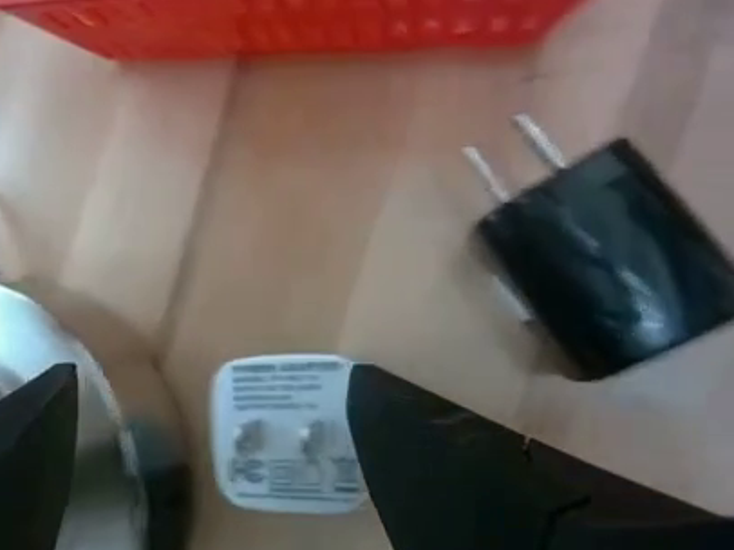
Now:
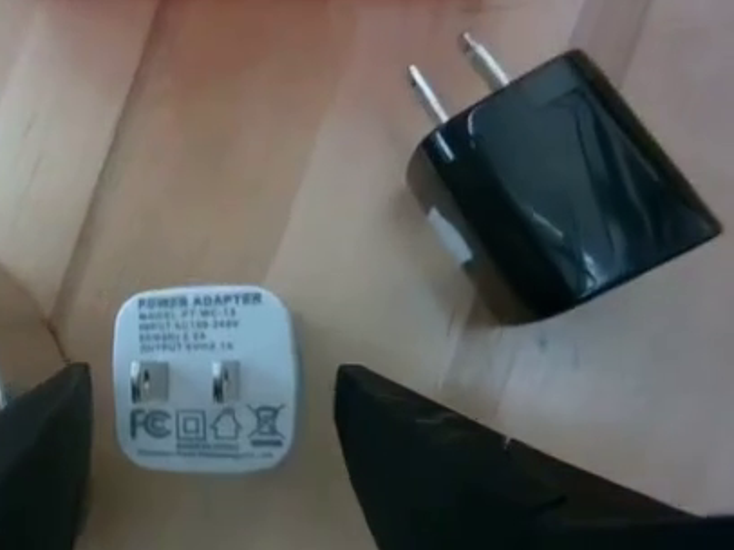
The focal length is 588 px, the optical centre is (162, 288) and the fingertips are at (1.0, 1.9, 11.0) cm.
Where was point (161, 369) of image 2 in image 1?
[255, 425]
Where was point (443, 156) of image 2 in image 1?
[500, 236]
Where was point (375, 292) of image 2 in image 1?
[444, 344]
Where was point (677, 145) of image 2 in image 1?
out of view
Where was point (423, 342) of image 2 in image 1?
[491, 393]
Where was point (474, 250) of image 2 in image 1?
[530, 314]
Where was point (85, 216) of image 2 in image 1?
[178, 271]
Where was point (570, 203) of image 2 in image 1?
[617, 276]
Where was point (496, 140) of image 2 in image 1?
[548, 221]
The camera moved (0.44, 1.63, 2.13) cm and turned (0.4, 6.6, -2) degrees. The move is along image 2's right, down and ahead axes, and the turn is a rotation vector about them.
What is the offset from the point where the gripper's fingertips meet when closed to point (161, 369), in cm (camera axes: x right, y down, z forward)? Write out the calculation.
Same point in image 1: (255, 425)
Lens distortion: small
With the camera's turn undone = (255, 425) rotated by (-0.4, -6.6, 2) degrees = (182, 430)
Disparity in y = 430 - 369 = 61 px
Pixels from centre = 430 - 288 = 142 px
Depth = (focal length * move down - pixels from centre * move ahead) / disparity = (588 * 1.63 - 142 * 2.13) / 61 = (958.44 - 302.46) / 61 = 655.98 / 61 = 10.8 cm
Right of the camera = (x - centre x) * depth / focal length = (161 - 162) * 10.8 / 588 = 0.0 cm
Down from the camera = (y - centre y) * depth / focal length = (369 - 288) * 10.8 / 588 = 1.5 cm
Offset = (right, down, depth) - fingertips = (0.0, 1.5, 10.8) - (1.0, 1.9, 11.0) = (-1.0, -0.4, -0.2) cm
Between the fingers? yes
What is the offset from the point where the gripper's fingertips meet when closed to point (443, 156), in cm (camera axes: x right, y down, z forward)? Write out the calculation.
Same point in image 1: (500, 236)
Lens distortion: small
With the camera's turn undone = (500, 236) rotated by (-0.4, -6.6, 2) degrees = (416, 253)
Disparity in y = 253 - 156 = 97 px
Pixels from centre = 253 - 288 = -35 px
Depth = (focal length * move down - pixels from centre * move ahead) / disparity = (588 * 1.63 - (-35) * 2.13) / 97 = (958.44 - (-74.55)) / 97 = 1032.99 / 97 = 10.6 cm
Right of the camera = (x - centre x) * depth / focal length = (443 - 162) * 10.6 / 588 = 5.1 cm
Down from the camera = (y - centre y) * depth / focal length = (156 - 288) * 10.6 / 588 = -2.4 cm
Offset = (right, down, depth) - fingertips = (5.1, -2.4, 10.6) - (1.0, 1.9, 11.0) = (4.1, -4.3, -0.4) cm
Between the fingers? no
